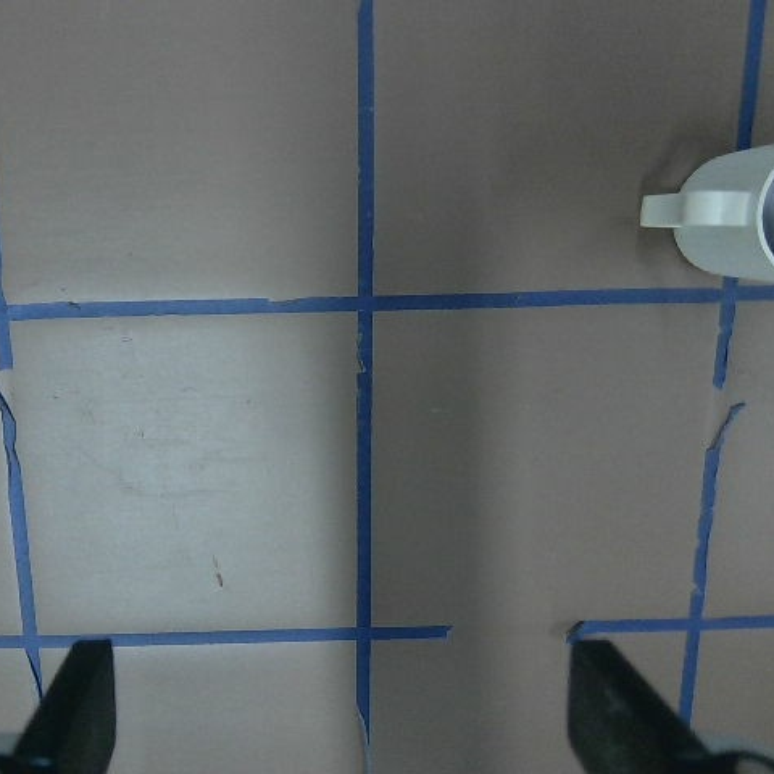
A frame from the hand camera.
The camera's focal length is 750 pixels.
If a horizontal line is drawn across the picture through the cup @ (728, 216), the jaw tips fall below it.
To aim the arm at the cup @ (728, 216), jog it 22.6 cm to the right and 12.2 cm up.
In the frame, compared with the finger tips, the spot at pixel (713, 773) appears lower.
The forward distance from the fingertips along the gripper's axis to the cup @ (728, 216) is 25.7 cm.
